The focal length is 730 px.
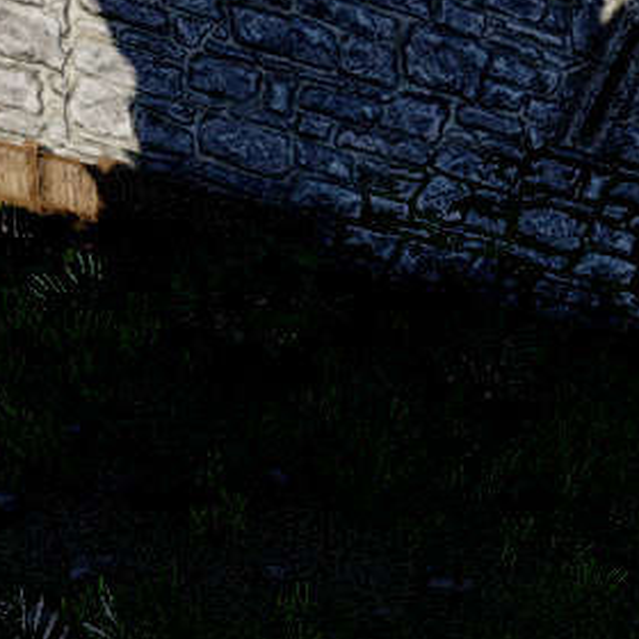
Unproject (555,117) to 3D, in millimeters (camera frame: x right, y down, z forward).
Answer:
(3597, -2991, 10766)

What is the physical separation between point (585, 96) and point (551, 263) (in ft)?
10.2

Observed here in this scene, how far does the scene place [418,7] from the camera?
395 inches

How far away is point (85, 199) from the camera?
1237cm

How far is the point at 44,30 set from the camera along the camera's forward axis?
35.7 feet

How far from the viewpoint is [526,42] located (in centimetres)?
1013

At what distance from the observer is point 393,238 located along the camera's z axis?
41.0 feet

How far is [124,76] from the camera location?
1118cm

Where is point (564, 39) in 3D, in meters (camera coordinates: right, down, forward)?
(3.46, -3.82, 10.03)

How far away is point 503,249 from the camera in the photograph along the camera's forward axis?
12434mm

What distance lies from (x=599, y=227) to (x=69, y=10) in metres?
8.14

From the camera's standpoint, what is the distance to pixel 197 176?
39.7ft

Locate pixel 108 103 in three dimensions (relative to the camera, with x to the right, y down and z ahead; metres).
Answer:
(-2.70, -2.90, 11.48)

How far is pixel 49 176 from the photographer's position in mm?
12180

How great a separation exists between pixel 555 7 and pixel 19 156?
25.7 ft
